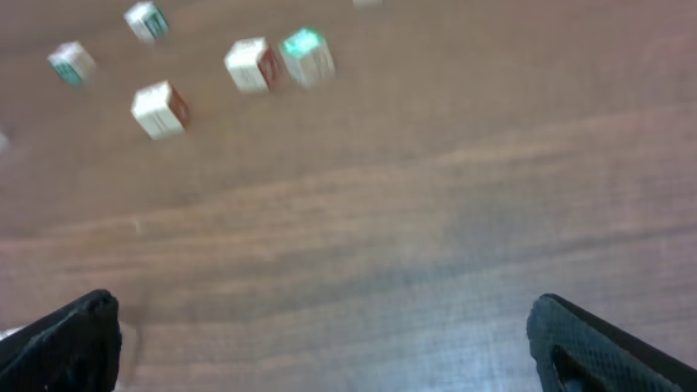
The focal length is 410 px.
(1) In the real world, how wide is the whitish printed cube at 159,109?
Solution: 3.8 cm.
